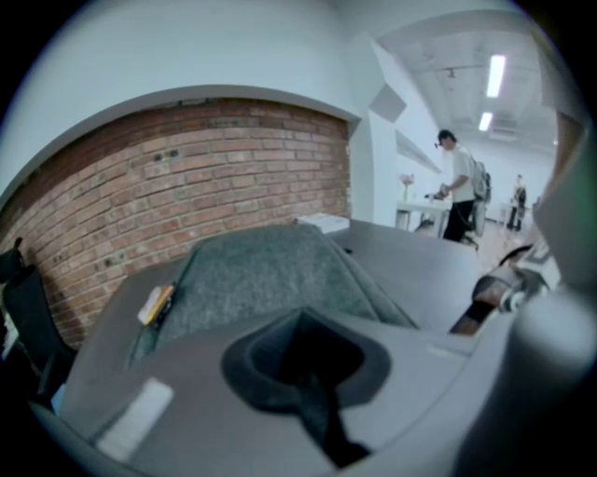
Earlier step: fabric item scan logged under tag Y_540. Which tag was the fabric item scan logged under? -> It was logged under tag Y_540.
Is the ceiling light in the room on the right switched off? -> No, the ceiling lights there are lit.
Report the depth value at the spot at 193,170. Roughly is fine. -> Approximately 18 inches.
So how far away from us is the bag at pixel 271,271 in this picture? Roughly is fine. -> About 6 inches.
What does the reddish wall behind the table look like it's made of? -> Brick, with mortar joints
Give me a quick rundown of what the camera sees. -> A fisheye view over a grey table with a dark grey-green fabric item lying on it and a black object in front. There's a wall behind the table and a black chair at the left edge. On the right the space opens into a bright white room where someone is standing by a table.
